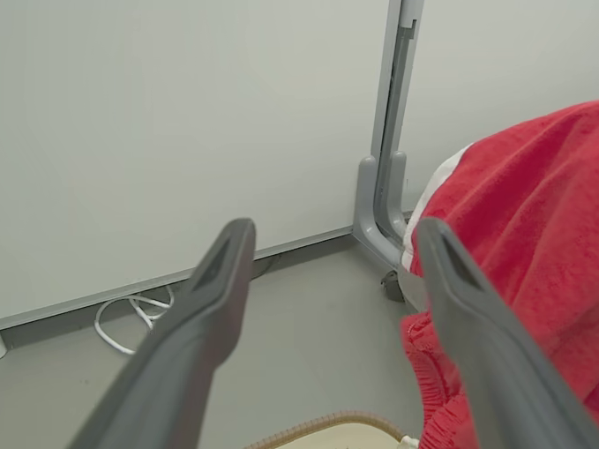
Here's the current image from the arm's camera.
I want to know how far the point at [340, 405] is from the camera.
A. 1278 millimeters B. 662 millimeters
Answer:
B.
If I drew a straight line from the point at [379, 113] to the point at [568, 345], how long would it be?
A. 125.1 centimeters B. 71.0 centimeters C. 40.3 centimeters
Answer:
B.
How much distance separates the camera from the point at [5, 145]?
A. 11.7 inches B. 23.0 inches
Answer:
B.
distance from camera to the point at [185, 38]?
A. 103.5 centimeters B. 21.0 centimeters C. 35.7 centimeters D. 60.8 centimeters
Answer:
D.
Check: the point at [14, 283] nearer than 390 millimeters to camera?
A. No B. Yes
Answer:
A.
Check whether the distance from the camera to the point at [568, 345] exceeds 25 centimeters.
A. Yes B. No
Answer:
B.
